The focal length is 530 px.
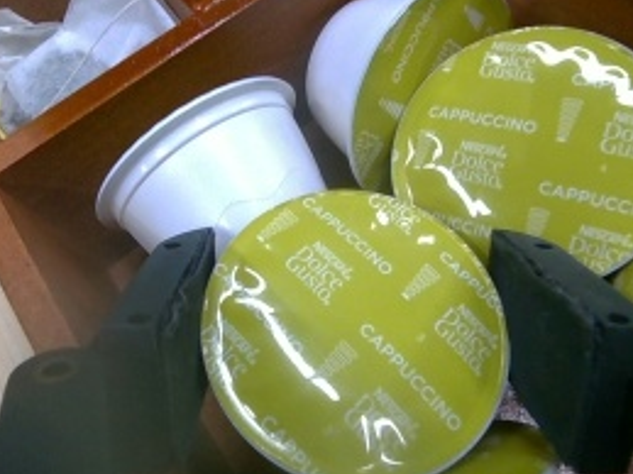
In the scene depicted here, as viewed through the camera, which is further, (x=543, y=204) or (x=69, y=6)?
(x=69, y=6)

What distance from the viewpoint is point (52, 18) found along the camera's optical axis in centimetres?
14.8

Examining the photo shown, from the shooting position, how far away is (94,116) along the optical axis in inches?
4.30

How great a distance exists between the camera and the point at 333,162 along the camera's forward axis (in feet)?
0.44

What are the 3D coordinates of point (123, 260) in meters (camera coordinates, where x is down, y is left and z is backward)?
(0.006, 0.052, -0.143)

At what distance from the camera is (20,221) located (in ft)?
0.33

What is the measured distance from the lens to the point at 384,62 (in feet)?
0.36

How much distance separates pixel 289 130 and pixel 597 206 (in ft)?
0.20

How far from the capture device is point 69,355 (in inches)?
2.58

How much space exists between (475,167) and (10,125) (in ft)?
0.37

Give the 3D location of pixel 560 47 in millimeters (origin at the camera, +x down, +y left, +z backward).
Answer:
(-38, -48, -106)

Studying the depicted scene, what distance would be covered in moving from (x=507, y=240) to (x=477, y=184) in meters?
0.02

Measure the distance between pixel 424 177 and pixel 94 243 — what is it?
0.270 feet

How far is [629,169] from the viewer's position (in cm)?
9.7

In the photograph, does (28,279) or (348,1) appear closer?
(28,279)

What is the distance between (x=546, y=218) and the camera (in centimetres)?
9.1

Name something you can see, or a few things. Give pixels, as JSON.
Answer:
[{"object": "cappuccino capsule", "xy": [355, 338]}]

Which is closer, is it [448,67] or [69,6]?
[448,67]
